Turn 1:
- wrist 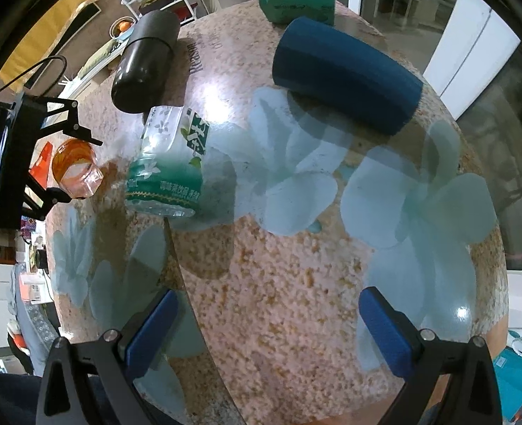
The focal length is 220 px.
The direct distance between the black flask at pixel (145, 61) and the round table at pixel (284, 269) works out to 26.6 centimeters.
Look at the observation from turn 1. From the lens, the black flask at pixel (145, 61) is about 17.6 centimeters away.
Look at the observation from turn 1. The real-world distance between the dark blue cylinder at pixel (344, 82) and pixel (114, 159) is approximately 27.2 centimeters.
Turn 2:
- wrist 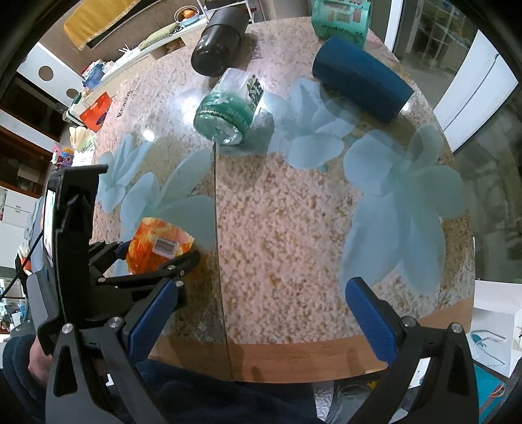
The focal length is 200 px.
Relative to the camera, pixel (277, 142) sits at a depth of 22.0 centimeters.
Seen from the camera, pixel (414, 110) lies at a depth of 18.9 centimeters.
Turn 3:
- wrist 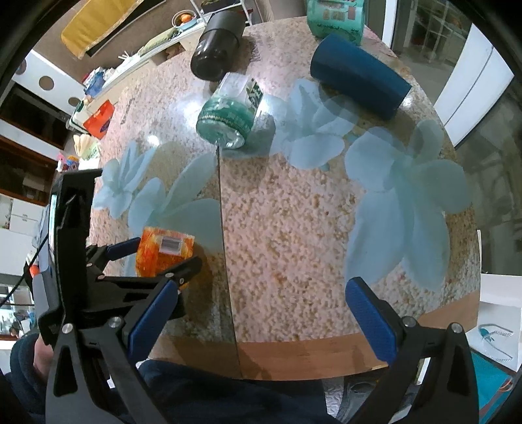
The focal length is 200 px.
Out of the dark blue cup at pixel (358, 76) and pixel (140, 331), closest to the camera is pixel (140, 331).
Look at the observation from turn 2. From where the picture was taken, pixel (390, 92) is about 15.0 centimeters away.
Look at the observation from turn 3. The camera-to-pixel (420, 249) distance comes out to 16.5 centimeters.
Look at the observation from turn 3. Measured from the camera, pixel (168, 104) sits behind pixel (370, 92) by 13.0 centimeters.
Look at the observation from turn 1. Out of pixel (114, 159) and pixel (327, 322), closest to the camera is pixel (327, 322).
